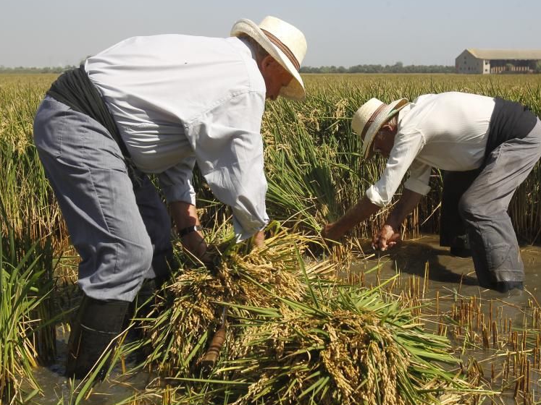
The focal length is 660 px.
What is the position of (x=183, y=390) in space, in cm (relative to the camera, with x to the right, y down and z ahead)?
(-38, 82, 287)

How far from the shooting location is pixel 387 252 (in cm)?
523

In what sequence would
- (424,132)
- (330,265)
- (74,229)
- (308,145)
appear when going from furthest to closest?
(308,145) > (424,132) > (330,265) > (74,229)

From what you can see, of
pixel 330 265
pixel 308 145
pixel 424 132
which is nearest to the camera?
pixel 330 265

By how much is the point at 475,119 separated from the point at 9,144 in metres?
3.11

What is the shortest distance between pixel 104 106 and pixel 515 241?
9.73 ft

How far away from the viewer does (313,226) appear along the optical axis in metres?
4.76

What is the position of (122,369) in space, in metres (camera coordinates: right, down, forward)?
(-0.70, 0.79, 3.13)

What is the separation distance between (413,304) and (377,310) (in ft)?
3.94

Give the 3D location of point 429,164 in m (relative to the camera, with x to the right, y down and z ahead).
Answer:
(1.13, -0.27, 4.67)

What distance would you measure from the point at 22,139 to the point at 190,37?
229 centimetres

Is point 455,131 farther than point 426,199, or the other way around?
point 426,199

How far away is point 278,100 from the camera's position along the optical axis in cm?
603

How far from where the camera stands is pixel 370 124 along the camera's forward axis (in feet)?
14.7

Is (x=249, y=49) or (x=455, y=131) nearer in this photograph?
(x=249, y=49)

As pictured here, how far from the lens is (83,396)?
2.90m

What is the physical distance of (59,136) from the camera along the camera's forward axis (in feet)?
9.11

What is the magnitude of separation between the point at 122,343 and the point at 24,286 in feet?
1.64

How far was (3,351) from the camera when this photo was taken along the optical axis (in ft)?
9.54

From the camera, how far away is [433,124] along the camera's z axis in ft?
14.4

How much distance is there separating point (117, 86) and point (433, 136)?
2409 millimetres

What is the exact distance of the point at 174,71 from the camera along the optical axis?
2.72m

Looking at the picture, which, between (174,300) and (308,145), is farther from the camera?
(308,145)
